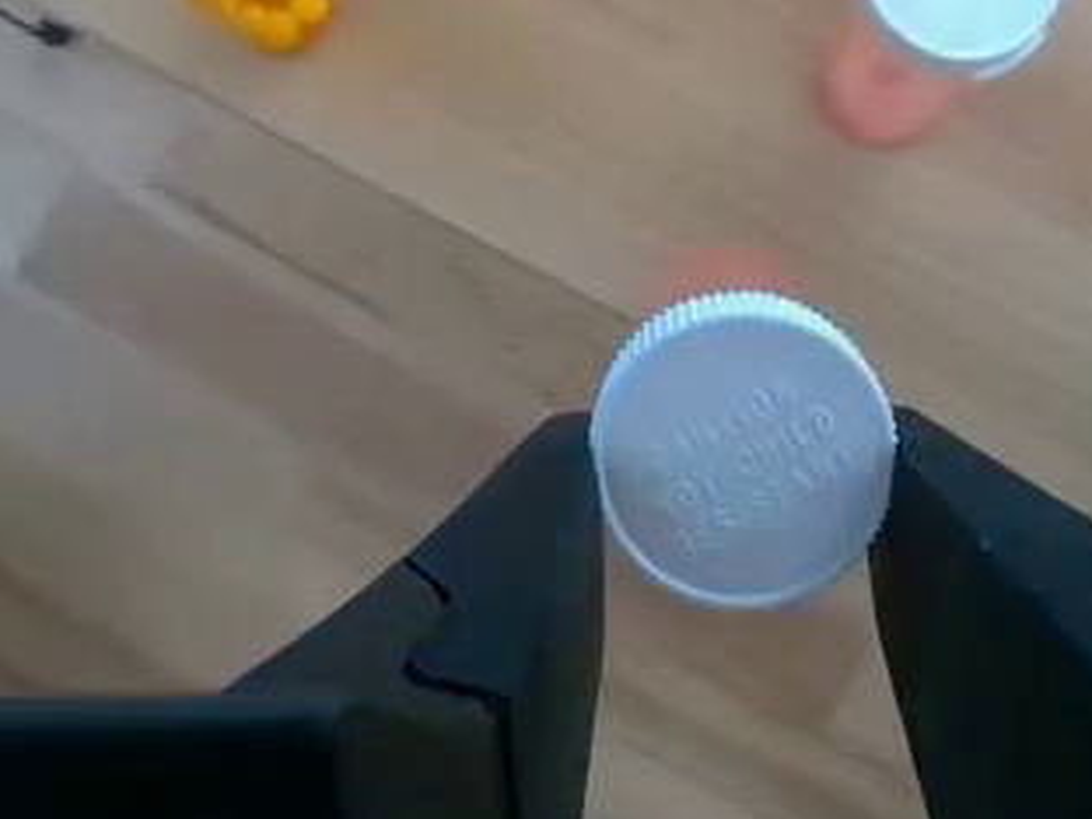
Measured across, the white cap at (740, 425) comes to 1 inch.
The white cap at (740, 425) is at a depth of 4 inches.
